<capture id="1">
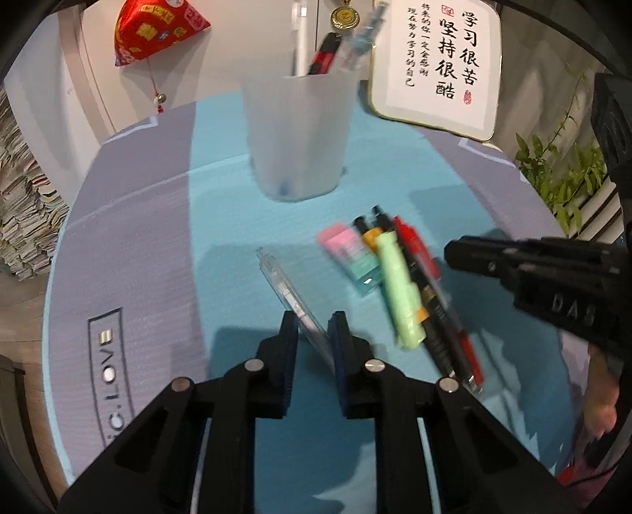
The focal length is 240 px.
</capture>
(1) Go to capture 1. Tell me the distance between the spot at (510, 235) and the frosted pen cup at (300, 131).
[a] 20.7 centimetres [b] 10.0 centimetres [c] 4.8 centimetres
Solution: a
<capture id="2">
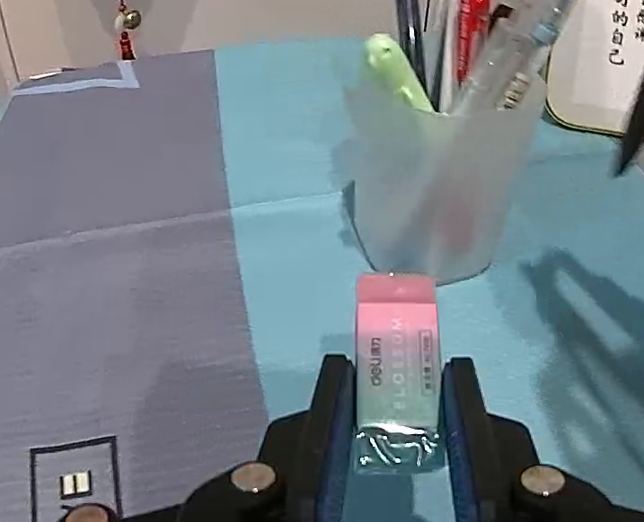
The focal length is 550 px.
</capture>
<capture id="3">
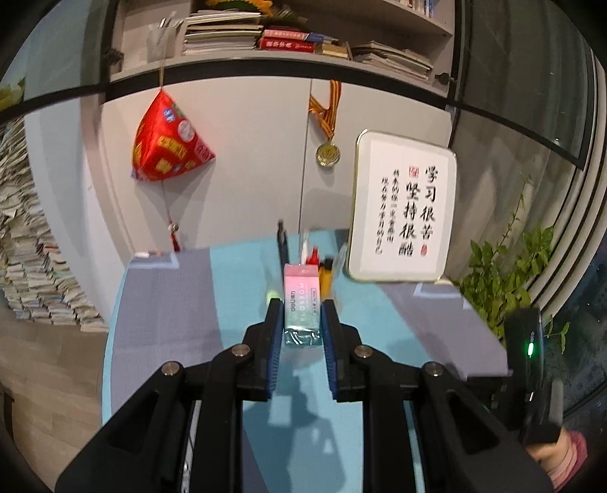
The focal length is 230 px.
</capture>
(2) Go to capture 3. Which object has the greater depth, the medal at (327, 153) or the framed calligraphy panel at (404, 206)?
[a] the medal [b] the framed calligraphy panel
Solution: a
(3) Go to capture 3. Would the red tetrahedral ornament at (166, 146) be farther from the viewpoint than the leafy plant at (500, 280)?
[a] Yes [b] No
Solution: b
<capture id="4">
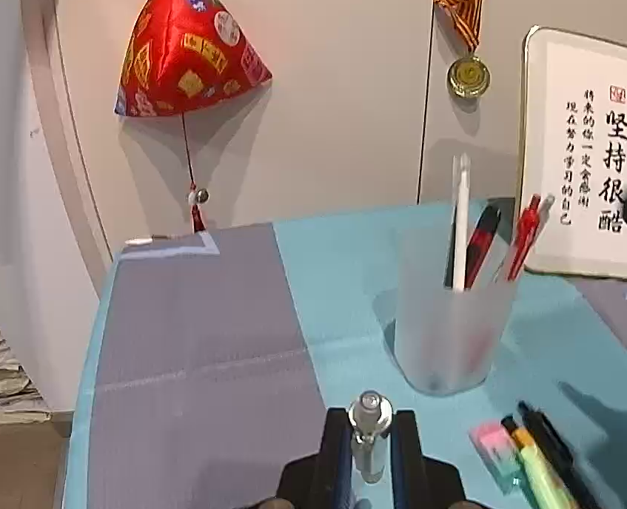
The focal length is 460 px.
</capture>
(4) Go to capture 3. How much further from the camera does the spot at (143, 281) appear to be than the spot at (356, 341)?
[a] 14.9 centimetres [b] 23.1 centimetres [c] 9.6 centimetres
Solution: b
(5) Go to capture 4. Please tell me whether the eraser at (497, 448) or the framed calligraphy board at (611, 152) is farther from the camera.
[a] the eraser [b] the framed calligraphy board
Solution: b
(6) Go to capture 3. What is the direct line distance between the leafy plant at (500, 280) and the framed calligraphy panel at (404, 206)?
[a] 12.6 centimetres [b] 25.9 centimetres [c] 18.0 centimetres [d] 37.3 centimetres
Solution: d
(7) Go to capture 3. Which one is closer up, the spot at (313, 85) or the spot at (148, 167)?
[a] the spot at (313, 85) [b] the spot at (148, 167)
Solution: b
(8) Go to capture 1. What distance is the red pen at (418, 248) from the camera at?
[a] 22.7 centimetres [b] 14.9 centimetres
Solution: b
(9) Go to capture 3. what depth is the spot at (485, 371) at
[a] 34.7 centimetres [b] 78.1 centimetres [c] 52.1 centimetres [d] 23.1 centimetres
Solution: d
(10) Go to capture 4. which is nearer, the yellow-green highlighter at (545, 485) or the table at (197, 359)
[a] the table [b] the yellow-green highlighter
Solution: b
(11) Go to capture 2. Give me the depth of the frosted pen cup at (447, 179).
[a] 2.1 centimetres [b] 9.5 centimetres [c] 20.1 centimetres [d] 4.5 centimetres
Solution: c
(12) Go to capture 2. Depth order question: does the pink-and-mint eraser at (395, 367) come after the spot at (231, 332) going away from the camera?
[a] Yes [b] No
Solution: b
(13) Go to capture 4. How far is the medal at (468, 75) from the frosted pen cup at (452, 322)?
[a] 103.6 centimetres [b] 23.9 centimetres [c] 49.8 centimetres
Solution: c
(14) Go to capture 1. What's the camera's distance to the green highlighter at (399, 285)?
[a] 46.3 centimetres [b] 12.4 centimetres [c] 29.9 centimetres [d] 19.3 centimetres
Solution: b
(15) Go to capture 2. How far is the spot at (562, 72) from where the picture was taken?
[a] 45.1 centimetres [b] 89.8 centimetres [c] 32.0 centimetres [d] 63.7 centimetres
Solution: c
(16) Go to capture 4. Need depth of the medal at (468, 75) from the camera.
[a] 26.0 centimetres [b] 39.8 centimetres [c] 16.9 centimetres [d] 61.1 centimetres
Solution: d
